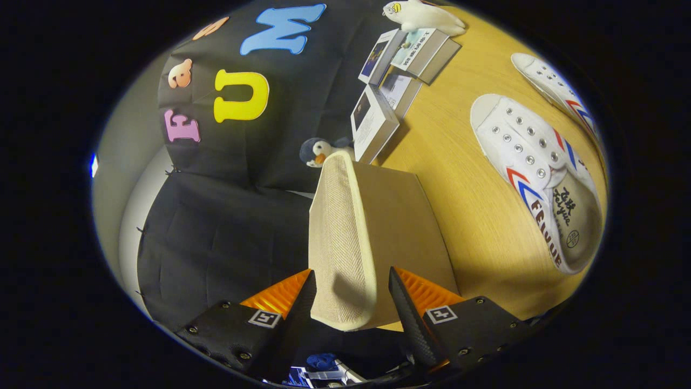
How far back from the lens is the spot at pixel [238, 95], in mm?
565 mm
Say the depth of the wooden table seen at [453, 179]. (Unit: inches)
9.7 in
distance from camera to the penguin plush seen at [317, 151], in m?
0.499 m
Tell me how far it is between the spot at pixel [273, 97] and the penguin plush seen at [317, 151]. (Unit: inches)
18.5 in
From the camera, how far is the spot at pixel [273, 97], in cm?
62.2 cm
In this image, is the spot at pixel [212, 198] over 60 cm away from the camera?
Yep
